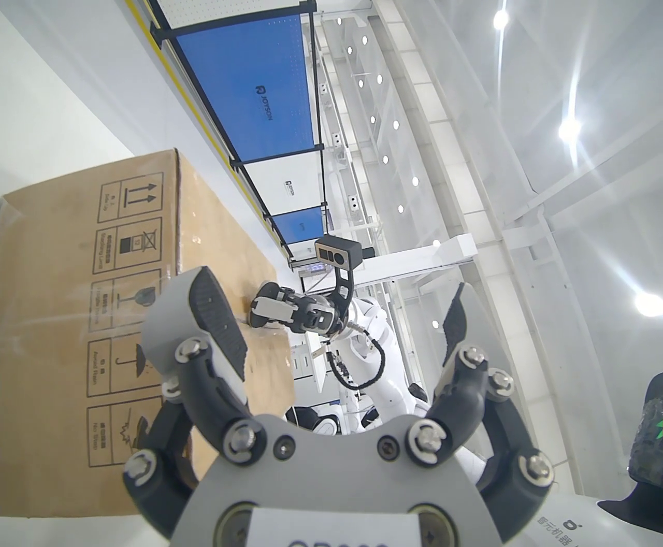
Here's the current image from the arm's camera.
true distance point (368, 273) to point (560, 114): 5433 mm
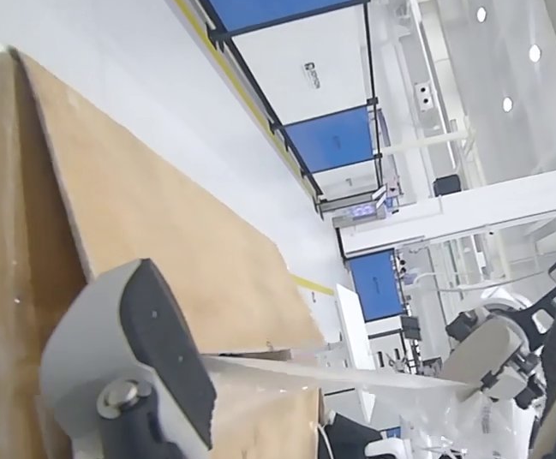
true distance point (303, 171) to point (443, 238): 3146 mm
